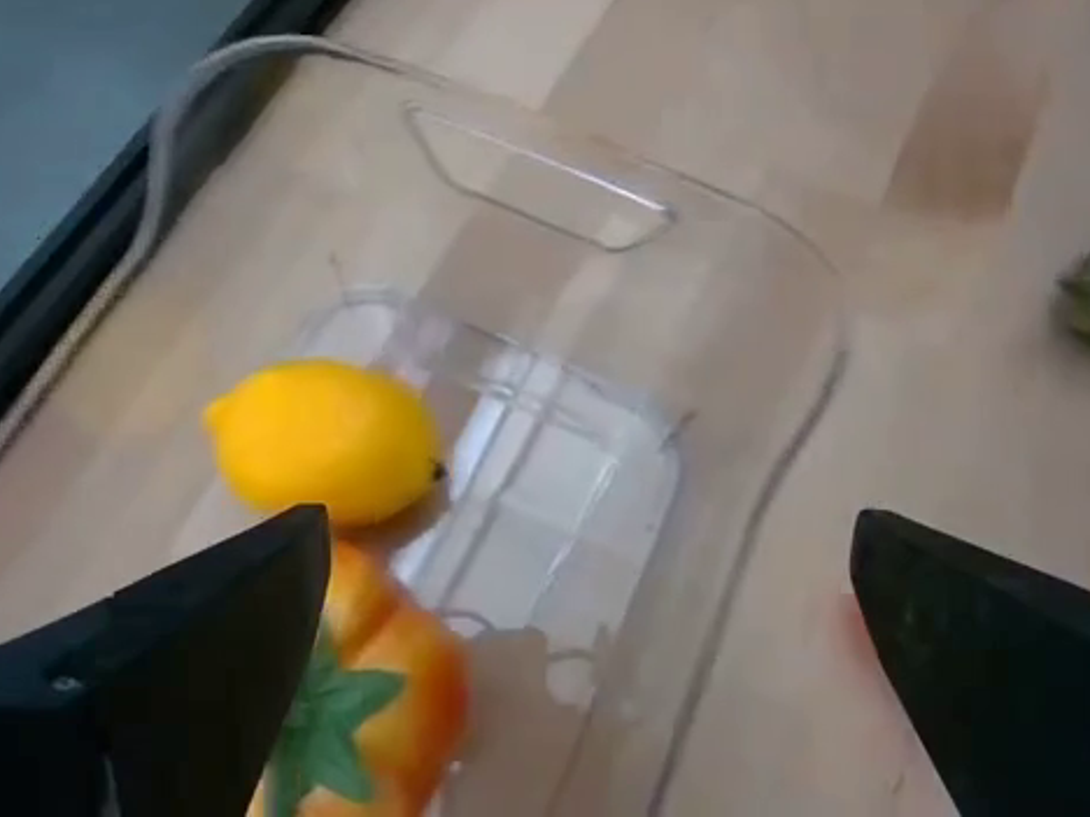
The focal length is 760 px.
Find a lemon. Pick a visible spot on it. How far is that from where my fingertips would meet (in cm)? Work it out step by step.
Where the fingertips would meet: pixel (600, 537), depth ≈ 11.0 cm
Lemon: pixel (324, 434), depth ≈ 21.5 cm
Ahead = object depth - fingertip depth = 21.5 - 11.0 = 10.5 cm
Right of the fingertips ≈ -6.9 cm
Down from the fingertips ≈ -1.1 cm
Straight-line distance = √(ahead² + right² + down²) = √(10.5² + (-6.9)² + (-1.1)²) = 12.6 cm
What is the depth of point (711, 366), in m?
0.28
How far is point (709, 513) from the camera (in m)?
0.26
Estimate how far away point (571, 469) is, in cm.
26.5
